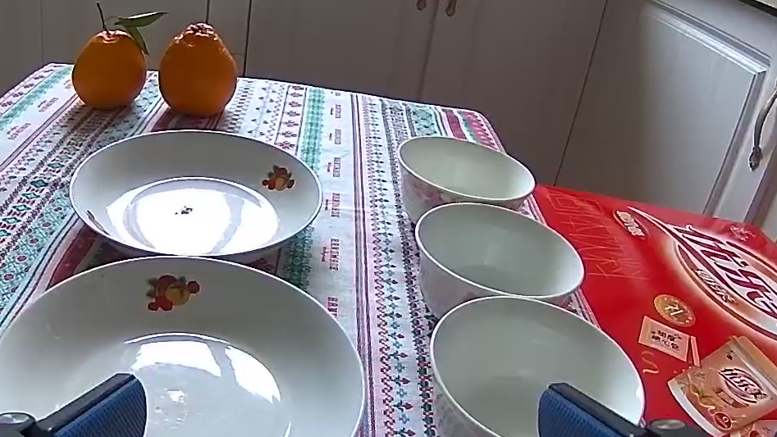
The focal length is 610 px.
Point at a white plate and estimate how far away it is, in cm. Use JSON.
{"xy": [157, 193], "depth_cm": 45.9}
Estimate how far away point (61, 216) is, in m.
0.42
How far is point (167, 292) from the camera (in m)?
0.34
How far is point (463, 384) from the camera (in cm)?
31.2
